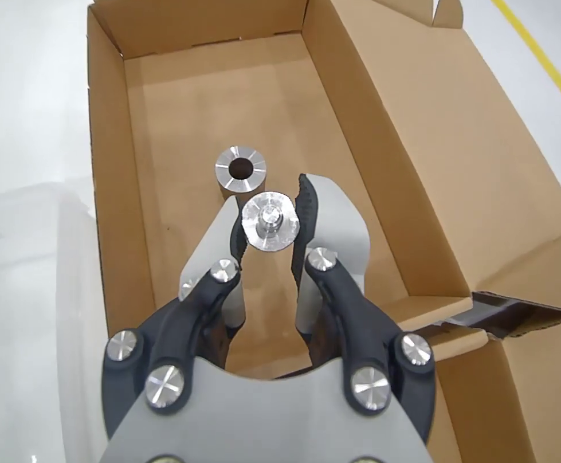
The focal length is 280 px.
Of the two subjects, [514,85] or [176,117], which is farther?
[514,85]

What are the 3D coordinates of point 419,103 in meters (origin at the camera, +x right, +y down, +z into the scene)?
(0.121, -0.111, 0.226)

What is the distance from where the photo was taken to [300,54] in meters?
0.288

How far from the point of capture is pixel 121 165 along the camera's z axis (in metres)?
0.215

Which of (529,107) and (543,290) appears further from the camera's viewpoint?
(529,107)

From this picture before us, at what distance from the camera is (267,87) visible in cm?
27.4

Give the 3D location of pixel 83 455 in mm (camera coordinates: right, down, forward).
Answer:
(-82, 93, 116)

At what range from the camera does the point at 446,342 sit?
0.167 metres

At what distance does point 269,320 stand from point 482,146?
262 mm

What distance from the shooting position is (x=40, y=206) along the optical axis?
14.9cm

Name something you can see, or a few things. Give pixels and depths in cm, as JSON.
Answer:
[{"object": "metal sleeve", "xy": [242, 172], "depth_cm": 21.0}, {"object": "table", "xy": [8, 108], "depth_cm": 25.4}]

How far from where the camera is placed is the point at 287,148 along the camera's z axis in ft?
0.850

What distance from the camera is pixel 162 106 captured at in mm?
261

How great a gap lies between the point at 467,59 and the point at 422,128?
0.229 m

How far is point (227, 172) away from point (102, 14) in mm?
199

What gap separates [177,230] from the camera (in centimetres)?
23.5

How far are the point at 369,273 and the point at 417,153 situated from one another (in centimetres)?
10.4

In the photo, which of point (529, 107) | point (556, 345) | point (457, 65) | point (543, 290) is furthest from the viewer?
point (529, 107)
